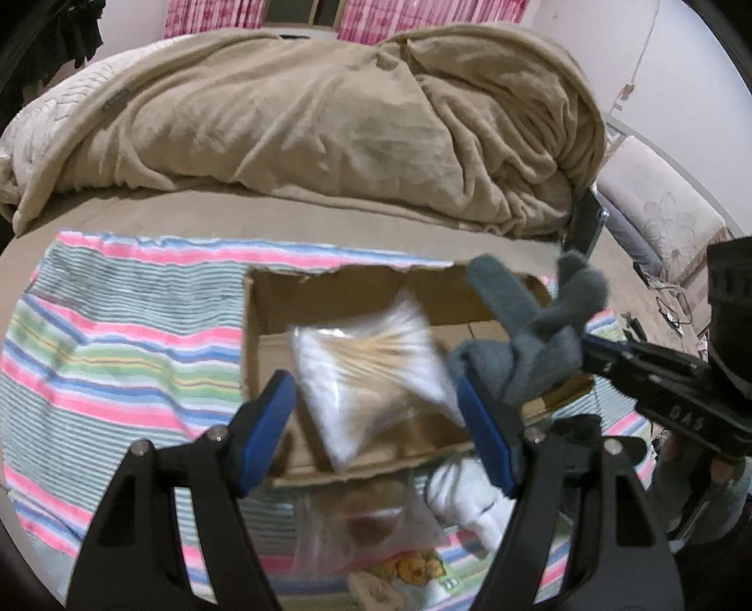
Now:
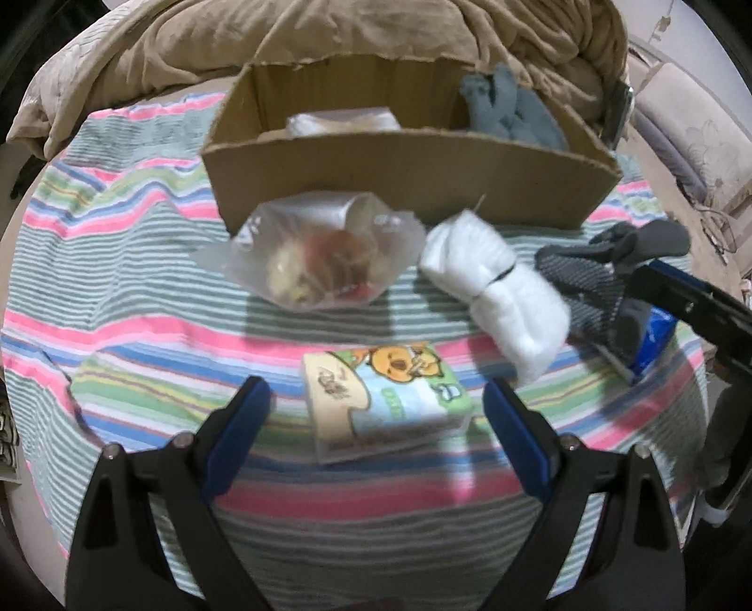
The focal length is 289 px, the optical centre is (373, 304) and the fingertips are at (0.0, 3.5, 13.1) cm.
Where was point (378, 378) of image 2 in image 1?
[406, 585]
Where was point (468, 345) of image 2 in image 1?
[457, 536]
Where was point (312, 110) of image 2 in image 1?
[315, 316]
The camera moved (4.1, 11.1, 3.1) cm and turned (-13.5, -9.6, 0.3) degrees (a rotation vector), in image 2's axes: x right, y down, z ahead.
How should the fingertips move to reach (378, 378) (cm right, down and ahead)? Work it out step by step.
Match in image 1: (406, 585)
Lens distortion: too large to triangulate
Estimated depth ≈ 11.1 cm
Right of the camera = (x - centre x) × depth / focal length = (378 - 373) × 11.1 / 289 = 0.2 cm
Down from the camera = (y - centre y) × depth / focal length = (378 - 304) × 11.1 / 289 = 2.8 cm
From the fingertips = (right, down, depth) - fingertips = (0.2, 2.8, 11.1) - (0.0, 3.5, 13.1) = (0.2, -0.7, -2.0) cm
Would closing now pinch that exact spot? maybe
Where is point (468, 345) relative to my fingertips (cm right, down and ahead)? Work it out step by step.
Match in image 1: (457, 536)
Lens distortion: too large to triangulate
Estimated depth ≈ 15.1 cm
Right of the camera ≈ 5.2 cm
Down from the camera ≈ 2.3 cm
From the fingertips = (right, down, depth) - fingertips = (5.2, 2.3, 15.1) - (0.0, 3.5, 13.1) = (5.2, -1.2, 2.0) cm
Would closing now pinch that exact spot? no
